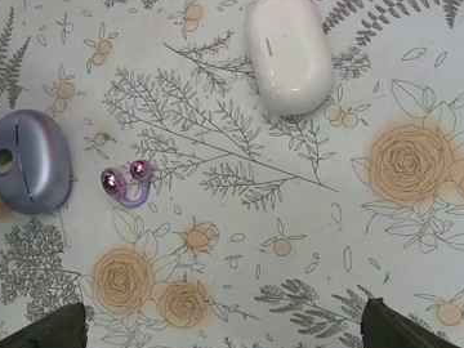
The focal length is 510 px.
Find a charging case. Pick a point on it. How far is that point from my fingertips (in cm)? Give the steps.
Where the fingertips would meet: at (223, 314), depth ~ 14.9 cm
Charging case: at (289, 53), depth ~ 25.4 cm
Ahead = object depth - fingertip depth = 25.4 - 14.9 = 10.5 cm
Right of the fingertips ~ 3.2 cm
Down from the fingertips ~ -11.8 cm
Total distance = sqrt(ahead**2 + right**2 + down**2) = sqrt(10.5**2 + 3.2**2 + (-11.8)**2) = 16.1 cm
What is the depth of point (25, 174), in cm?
29.3
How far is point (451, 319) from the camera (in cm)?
24.6
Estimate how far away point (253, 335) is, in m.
0.27
